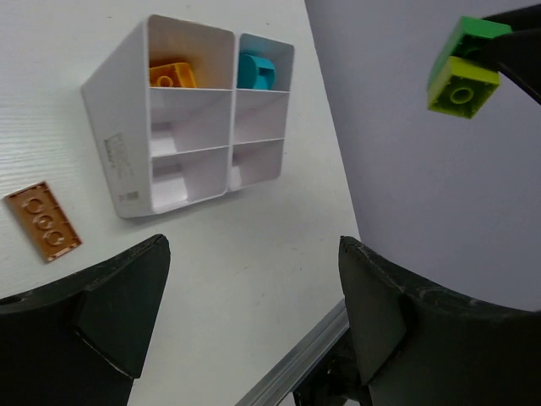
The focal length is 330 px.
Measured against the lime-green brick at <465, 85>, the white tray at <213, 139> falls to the left in the image.
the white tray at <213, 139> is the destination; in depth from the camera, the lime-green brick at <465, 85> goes farther
